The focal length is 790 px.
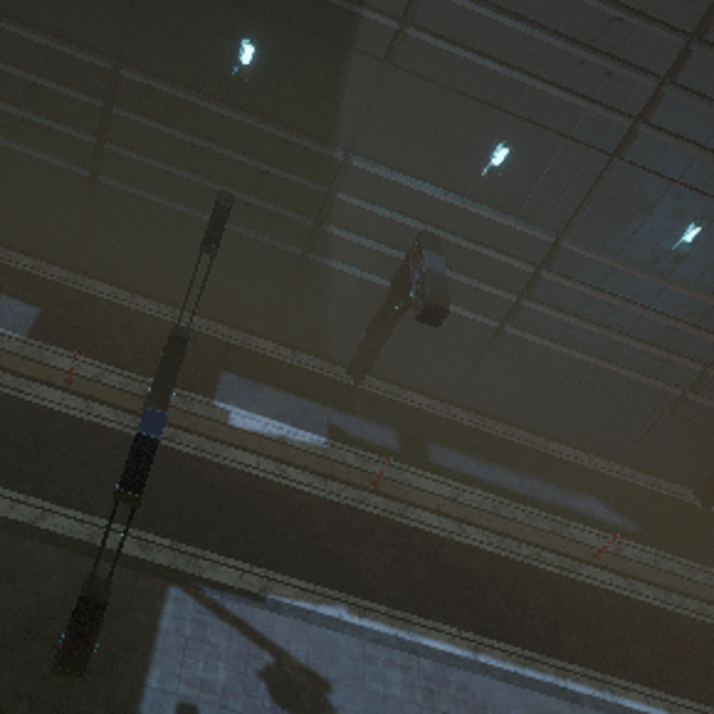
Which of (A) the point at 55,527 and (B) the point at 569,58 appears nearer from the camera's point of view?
(A) the point at 55,527

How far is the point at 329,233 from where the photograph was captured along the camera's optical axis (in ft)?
71.3

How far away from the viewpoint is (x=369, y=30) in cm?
1899

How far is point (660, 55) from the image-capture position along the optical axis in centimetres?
1946

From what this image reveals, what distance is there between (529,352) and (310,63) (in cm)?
1010

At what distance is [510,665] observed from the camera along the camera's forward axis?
57.9 ft

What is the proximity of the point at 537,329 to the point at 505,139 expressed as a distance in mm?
5532

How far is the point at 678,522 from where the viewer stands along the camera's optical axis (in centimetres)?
2512

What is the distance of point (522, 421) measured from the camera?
2559 cm

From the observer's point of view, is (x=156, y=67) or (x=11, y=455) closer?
(x=11, y=455)

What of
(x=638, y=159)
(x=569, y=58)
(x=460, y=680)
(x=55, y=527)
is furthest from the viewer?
(x=638, y=159)

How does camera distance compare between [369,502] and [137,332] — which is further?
[137,332]

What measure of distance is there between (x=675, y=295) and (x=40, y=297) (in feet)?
56.2

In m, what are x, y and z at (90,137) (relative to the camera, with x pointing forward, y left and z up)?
(20.25, 6.93, 5.54)

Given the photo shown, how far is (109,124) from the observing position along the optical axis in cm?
2001

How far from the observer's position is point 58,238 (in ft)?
72.0

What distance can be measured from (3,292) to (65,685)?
11.5 metres

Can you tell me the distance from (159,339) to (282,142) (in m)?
6.14

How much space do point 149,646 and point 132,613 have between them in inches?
29.7

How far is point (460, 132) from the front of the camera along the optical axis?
20.5m

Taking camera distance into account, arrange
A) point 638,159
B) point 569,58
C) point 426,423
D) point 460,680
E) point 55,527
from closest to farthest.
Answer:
point 55,527 < point 460,680 < point 569,58 < point 638,159 < point 426,423

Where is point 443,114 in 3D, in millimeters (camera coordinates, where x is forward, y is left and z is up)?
(20286, -1907, 5693)

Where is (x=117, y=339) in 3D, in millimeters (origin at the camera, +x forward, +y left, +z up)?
(20835, 6544, 405)
